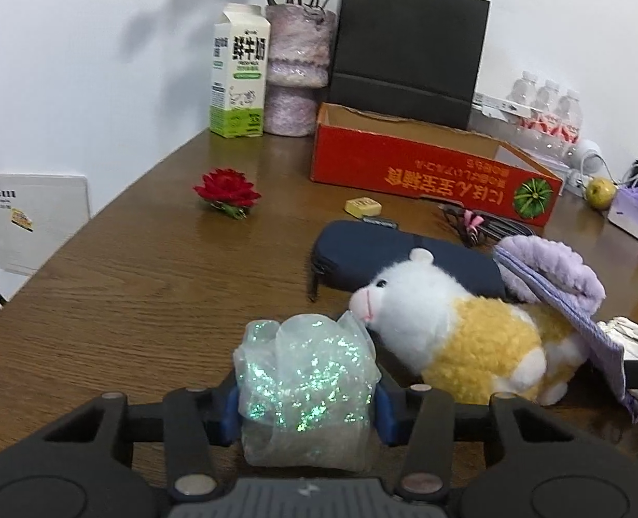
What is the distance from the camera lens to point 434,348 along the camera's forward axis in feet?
0.542

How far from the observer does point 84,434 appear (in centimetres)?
7.6

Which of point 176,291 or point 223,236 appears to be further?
point 223,236

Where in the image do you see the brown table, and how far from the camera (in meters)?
(130, 294), 0.228 meters

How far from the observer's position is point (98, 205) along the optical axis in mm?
846

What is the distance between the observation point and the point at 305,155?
1.813ft

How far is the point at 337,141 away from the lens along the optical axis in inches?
16.62

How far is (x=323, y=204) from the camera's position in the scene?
1.304 ft

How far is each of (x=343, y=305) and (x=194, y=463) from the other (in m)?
0.191

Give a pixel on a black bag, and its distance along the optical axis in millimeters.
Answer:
[407, 55], 585 millimeters

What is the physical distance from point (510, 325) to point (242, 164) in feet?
1.329

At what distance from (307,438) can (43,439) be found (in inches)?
3.02

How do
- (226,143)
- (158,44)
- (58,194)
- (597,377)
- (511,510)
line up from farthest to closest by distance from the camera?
1. (58,194)
2. (158,44)
3. (226,143)
4. (597,377)
5. (511,510)

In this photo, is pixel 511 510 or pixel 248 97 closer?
pixel 511 510

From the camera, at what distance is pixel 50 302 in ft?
0.678

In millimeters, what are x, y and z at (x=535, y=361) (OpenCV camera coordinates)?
(92, 42, 142)

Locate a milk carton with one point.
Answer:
[239, 71]

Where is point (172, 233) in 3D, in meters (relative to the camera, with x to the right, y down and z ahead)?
(-0.121, -0.022, 0.304)

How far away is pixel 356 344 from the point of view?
0.128 m

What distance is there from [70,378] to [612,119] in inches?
42.24
